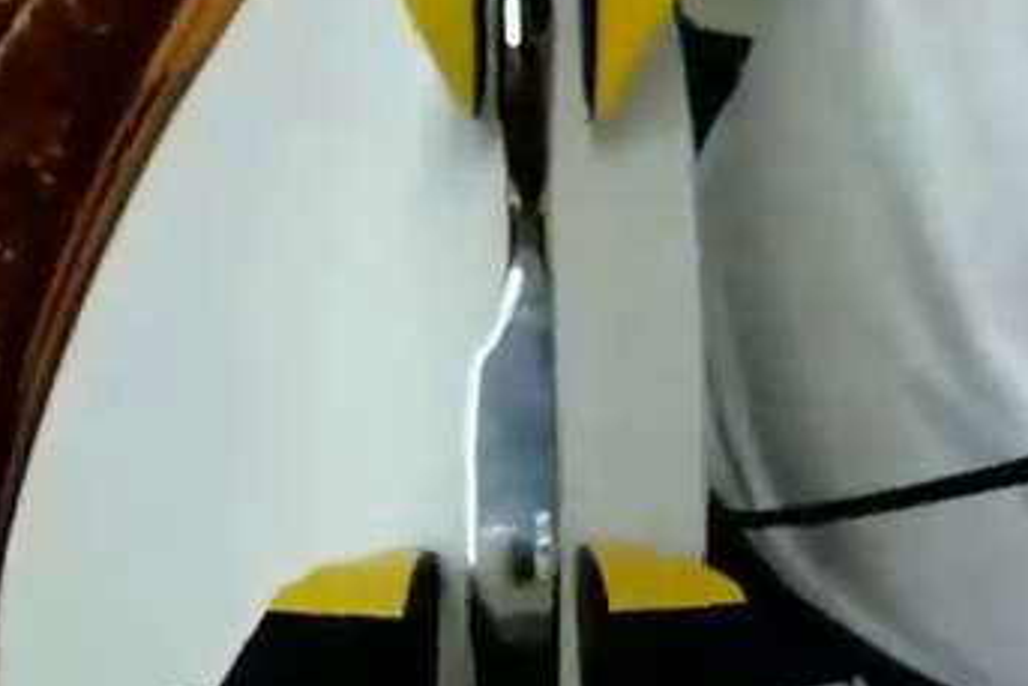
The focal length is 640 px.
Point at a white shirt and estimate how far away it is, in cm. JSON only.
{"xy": [999, 151], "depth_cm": 10.2}
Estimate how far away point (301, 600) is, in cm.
8.6
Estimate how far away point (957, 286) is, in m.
0.109
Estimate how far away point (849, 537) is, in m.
0.149
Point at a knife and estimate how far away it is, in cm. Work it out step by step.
Position in the image: (514, 375)
Endpoints: (469, 404), (555, 404)
Size in the image = 555 - 469 = 86 px
Actual size ≈ 1.9 cm
Distance from the camera = focal length · actual size / size in the image = 640 · 1.9 / 86 = 14.1 cm
